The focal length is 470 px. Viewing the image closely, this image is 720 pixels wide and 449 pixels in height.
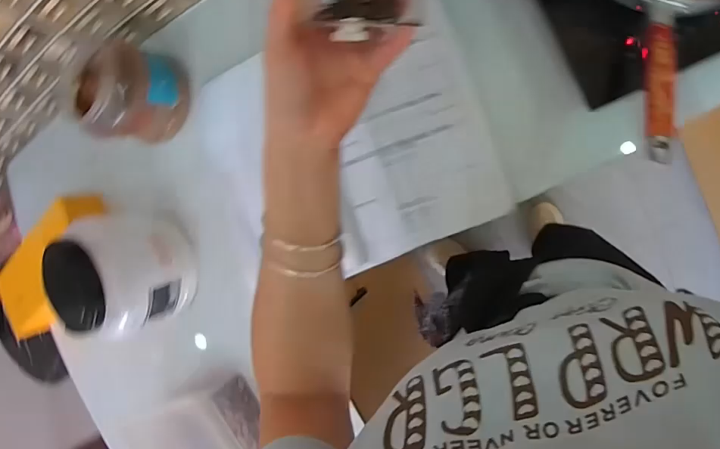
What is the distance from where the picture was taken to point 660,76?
304 mm

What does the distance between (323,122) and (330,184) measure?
0.141 ft

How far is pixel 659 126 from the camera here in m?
0.30

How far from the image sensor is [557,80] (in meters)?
0.49

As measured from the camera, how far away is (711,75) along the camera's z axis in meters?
0.42

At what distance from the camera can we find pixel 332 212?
12.85 inches

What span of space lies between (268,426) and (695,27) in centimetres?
55.2

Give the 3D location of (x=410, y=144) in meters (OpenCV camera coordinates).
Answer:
(0.060, -0.096, 0.548)

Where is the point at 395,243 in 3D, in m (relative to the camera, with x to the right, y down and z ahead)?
(0.043, 0.023, 0.569)

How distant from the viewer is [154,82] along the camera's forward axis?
57.0 cm

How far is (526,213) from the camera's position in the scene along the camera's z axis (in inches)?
49.72

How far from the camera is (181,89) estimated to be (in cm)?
62.0

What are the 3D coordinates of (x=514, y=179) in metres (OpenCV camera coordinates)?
(0.180, -0.051, 0.519)

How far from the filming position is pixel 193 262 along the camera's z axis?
664mm

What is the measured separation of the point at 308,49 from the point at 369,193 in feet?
0.92
